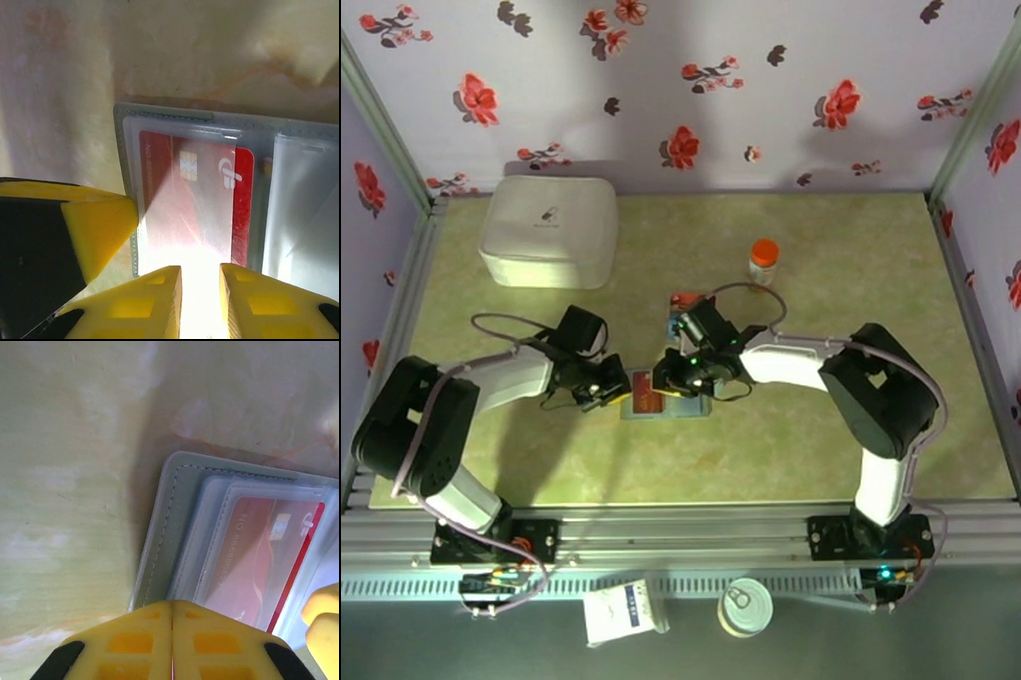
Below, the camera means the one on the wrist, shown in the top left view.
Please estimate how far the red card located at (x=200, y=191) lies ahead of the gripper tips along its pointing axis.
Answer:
0.8 inches.
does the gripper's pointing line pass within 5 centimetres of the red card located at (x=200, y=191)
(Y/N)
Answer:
Y.
